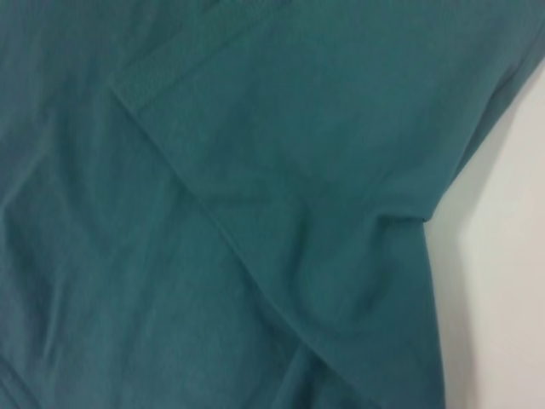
<question>If I'm looking through this camera, how far away is the sleeve hem at (161, 72)? [cm]</question>
<answer>The photo places the sleeve hem at (161, 72) at a depth of 24.2 cm.</answer>
<question>Not the pixel distance, the real one: how far is point (369, 335) from the sleeve hem at (161, 72)? [cm]</question>
<answer>Point (369, 335) and the sleeve hem at (161, 72) sit about 15.0 cm from each other.</answer>
<question>Let me know the depth of point (173, 112). [cm]</question>
<answer>Seen from the camera, point (173, 112) lies at a depth of 23.7 cm.</answer>
<question>Work out how far point (288, 217) is from the camera's viewpoint. [cm]</question>
<answer>In this image, the depth of point (288, 217) is roughly 21.7 cm.</answer>
<question>i need the depth for point (209, 109)
[cm]</question>
<answer>The distance from the camera to point (209, 109) is 23.5 cm.</answer>
